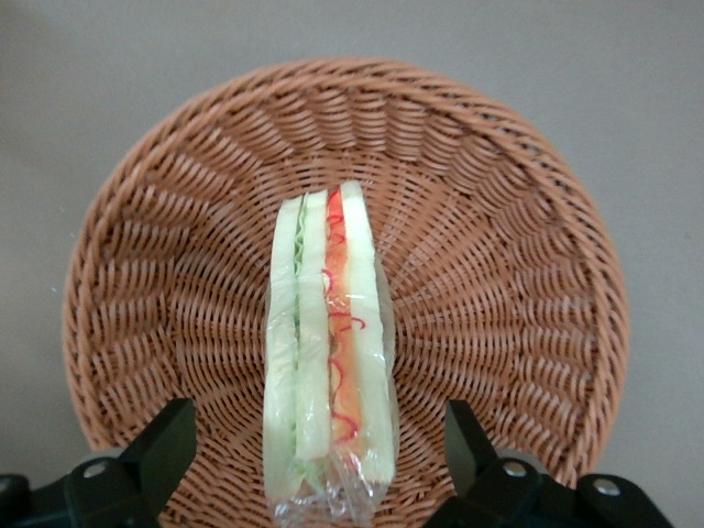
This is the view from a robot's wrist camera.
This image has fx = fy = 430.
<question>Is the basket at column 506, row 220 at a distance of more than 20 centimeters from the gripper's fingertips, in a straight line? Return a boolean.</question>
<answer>False</answer>
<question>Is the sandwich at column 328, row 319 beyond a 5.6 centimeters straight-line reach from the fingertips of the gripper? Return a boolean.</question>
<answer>False</answer>
